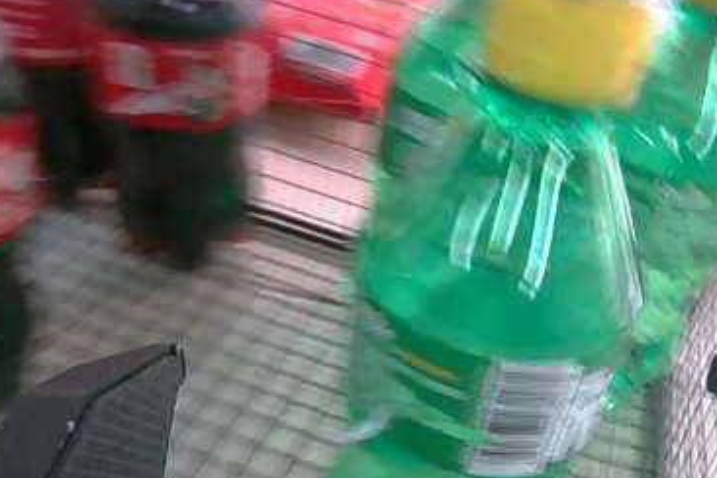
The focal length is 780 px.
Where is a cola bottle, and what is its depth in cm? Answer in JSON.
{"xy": [181, 55], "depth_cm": 28.5}
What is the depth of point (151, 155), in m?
0.308
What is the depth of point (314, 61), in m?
0.549
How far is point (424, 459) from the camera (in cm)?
17.5
